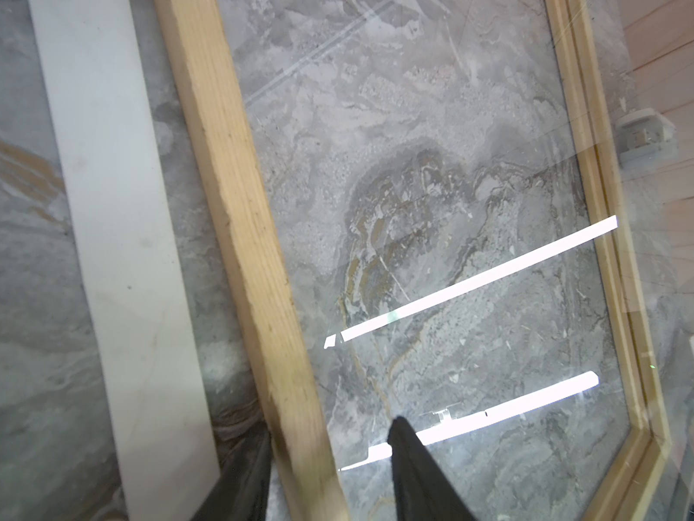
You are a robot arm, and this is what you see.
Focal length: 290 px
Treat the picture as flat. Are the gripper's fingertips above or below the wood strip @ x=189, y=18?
below
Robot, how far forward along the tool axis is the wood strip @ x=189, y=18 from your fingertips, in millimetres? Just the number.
56
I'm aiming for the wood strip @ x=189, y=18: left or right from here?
left
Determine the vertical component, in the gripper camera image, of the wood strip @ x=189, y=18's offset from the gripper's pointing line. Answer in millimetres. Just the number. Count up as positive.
+113
